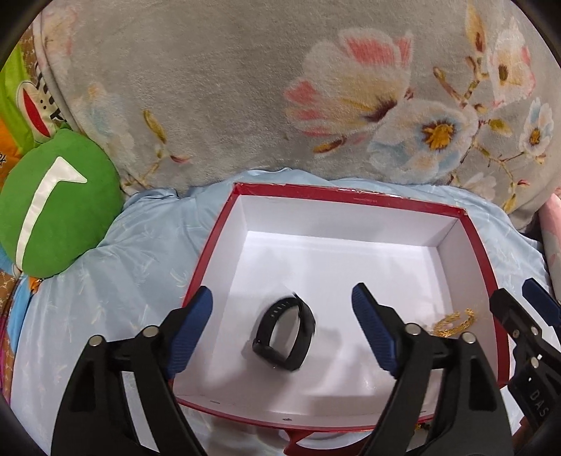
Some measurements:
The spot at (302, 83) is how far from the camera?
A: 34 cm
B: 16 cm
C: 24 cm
C

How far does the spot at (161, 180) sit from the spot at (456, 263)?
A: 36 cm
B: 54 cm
B

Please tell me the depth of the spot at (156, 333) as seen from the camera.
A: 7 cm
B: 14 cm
A

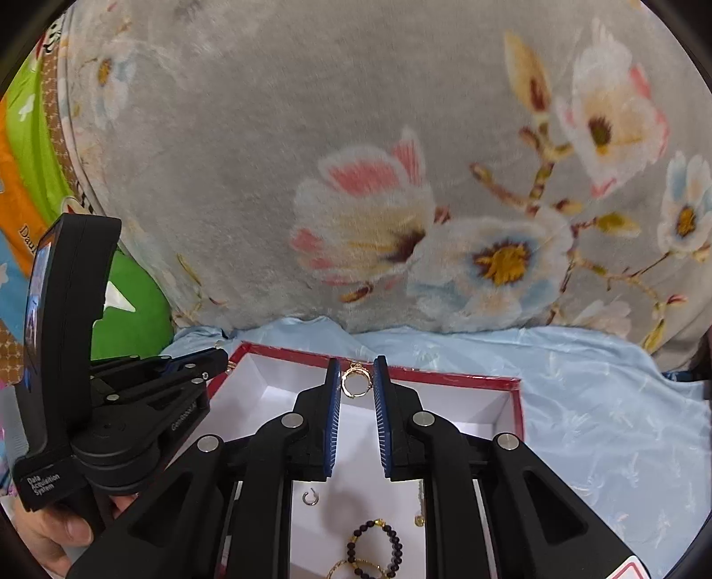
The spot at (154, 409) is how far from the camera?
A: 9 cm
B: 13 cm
A

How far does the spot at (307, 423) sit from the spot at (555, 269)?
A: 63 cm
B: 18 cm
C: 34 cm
C

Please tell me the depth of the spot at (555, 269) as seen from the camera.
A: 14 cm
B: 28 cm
B

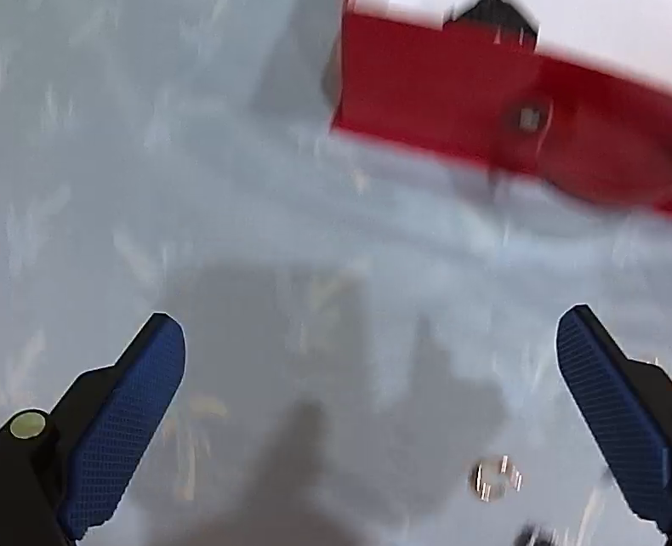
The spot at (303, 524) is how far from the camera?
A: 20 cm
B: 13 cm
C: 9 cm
A

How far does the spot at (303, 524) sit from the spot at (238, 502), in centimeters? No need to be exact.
3 cm

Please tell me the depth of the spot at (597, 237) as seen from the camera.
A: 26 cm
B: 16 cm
A

